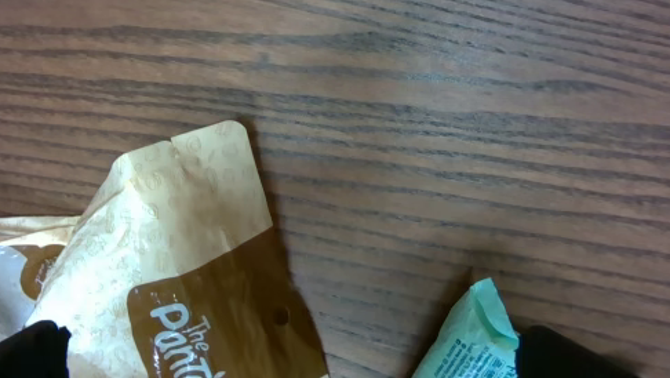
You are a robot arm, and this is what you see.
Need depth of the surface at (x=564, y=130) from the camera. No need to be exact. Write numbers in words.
seventeen centimetres
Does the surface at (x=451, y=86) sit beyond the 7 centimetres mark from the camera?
yes
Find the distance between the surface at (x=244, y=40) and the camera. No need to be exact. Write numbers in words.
seventeen centimetres
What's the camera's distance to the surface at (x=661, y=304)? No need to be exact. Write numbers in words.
eighteen centimetres
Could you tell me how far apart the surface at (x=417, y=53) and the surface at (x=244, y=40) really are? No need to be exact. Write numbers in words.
seven centimetres
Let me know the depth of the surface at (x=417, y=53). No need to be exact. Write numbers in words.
seventeen centimetres
